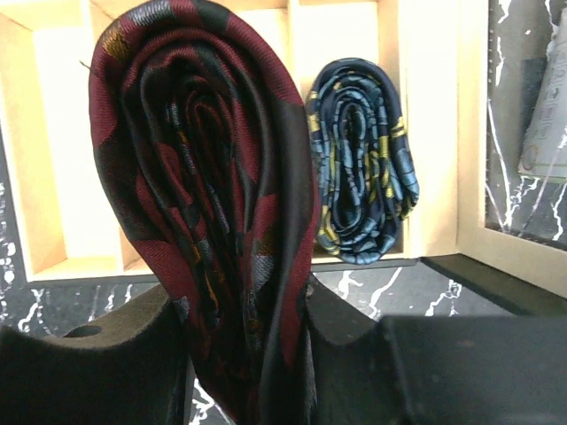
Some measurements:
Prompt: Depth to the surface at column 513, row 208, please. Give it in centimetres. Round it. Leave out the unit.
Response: 28

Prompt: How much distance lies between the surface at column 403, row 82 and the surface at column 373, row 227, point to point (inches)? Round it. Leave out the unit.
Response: 3

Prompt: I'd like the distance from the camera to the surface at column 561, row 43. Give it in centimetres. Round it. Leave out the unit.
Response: 25

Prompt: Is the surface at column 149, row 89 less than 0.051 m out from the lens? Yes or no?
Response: No

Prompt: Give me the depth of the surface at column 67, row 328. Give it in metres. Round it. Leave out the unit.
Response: 0.29

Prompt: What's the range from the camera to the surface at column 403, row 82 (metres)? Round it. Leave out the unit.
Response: 0.22

